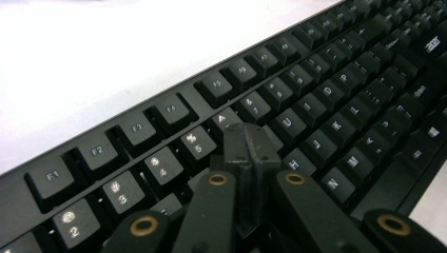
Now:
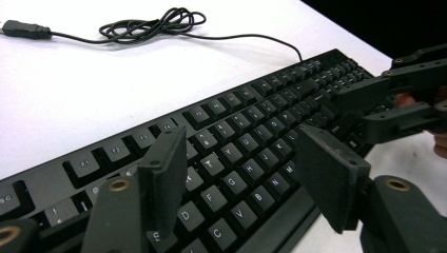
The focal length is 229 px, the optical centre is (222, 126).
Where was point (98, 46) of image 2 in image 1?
out of view
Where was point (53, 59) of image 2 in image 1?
[23, 19]
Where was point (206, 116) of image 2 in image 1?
[227, 87]
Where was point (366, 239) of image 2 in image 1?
on the gripper
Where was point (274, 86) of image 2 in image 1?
[326, 32]
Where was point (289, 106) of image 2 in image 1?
[348, 62]
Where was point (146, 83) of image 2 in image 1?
[146, 43]
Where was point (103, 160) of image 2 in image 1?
[82, 167]
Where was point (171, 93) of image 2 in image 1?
[180, 53]
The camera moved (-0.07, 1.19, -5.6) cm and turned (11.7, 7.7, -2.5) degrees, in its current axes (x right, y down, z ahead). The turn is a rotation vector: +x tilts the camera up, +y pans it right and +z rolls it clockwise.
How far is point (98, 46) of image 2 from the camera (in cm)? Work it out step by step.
Same point in image 1: out of view, so can't triangulate
Depth by eye ≈ 23.2 cm
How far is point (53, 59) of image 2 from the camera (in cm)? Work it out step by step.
Same point in image 1: (23, 19)
Lens distortion: small
Corrected for the turn = (23, 19) rotated by (-11.7, -7.7, 2.5) degrees = (-14, 52)
Parallax in x = -14 − 53 = -67 px
Pixels from centre = -14 − 222 = -236 px
Depth = (focal length × move right − pixels from centre × move ahead) / parallax = (229 × (-0.07) − (-236) × (-5.6)) / (-67) = (-16.03 − 1321.6) / (-67) = -1337.63 / (-67) = 20.0 cm
